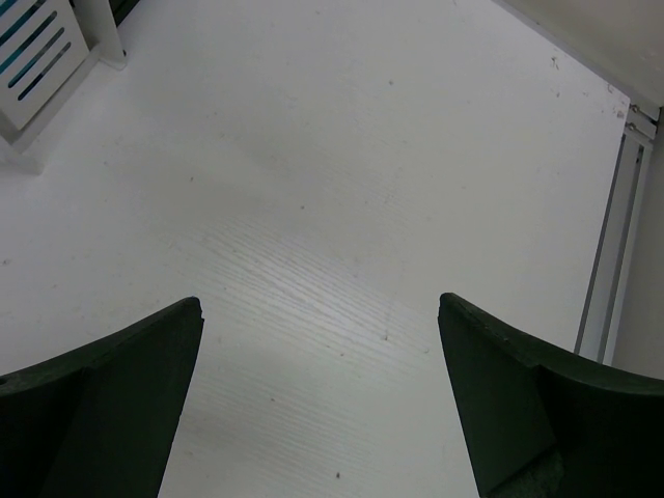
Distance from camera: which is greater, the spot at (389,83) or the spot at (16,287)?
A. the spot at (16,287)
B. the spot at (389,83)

B. the spot at (389,83)

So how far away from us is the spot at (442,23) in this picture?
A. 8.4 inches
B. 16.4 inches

B. 16.4 inches

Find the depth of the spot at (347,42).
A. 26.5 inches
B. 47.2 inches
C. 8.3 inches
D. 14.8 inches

D. 14.8 inches

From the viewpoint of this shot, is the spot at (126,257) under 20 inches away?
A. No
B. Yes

B. Yes

